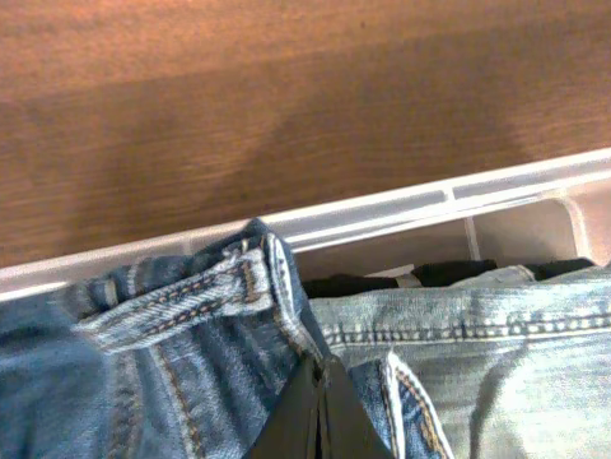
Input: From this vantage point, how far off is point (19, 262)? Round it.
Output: Depth: 10 inches.
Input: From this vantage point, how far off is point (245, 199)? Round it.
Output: Depth: 10 inches.
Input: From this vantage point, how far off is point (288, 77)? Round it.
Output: Depth: 10 inches.
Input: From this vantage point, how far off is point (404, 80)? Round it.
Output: Depth: 10 inches.
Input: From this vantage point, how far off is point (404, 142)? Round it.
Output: Depth: 10 inches.
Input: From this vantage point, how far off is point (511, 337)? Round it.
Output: Depth: 6 inches.
